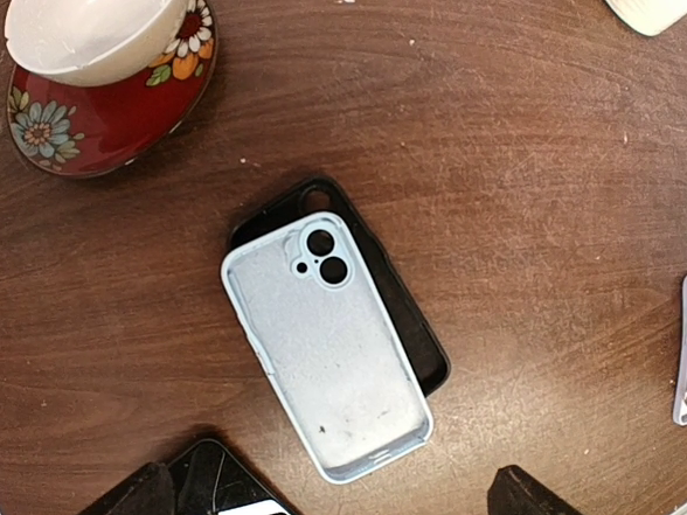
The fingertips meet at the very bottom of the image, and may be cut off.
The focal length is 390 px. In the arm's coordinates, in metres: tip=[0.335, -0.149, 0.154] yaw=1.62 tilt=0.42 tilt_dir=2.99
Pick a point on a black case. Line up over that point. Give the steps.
Black case: at (319, 193)
Where the gripper would land: (312, 379)
Gap right in the image ~ 0.004 m
Gap up in the image ~ 0.109 m
Image right, in the arm's axes = (cos(yaw), sin(yaw)) = (cos(1.62), sin(1.62)) = (-0.049, 0.999)
Image up, in the arm's axes = (-sin(yaw), cos(yaw)) = (-0.999, -0.049)
Move = gap right * image right + gap up * image up = 0.004 * (-0.049, 0.999) + 0.109 * (-0.999, -0.049) = (-0.109, -0.001) m
New position = tip + move = (0.335, -0.149) + (-0.109, -0.001) = (0.226, -0.150) m
Length of the move = sqrt((-0.109)**2 + (-0.001)**2) = 0.109 m
Lined up to begin with (within 0.02 m)? 0.109 >= 0.02, so no
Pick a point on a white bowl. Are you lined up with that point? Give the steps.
White bowl: at (75, 41)
Where the gripper would land: (312, 379)
Gap right in the image ~ -0.158 m
Gap up in the image ~ 0.213 m
Image right, in the arm's axes = (cos(yaw), sin(yaw)) = (cos(1.62), sin(1.62)) = (-0.049, 0.999)
Image up, in the arm's axes = (-sin(yaw), cos(yaw)) = (-0.999, -0.049)
Move = gap right * image right + gap up * image up = -0.158 * (-0.049, 0.999) + 0.213 * (-0.999, -0.049) = (-0.205, -0.168) m
New position = tip + move = (0.335, -0.149) + (-0.205, -0.168) = (0.130, -0.317) m
Length of the move = sqrt((-0.205)**2 + (-0.168)**2) = 0.265 m
Lined up (within 0.02 m)? 0.265 >= 0.02, so no
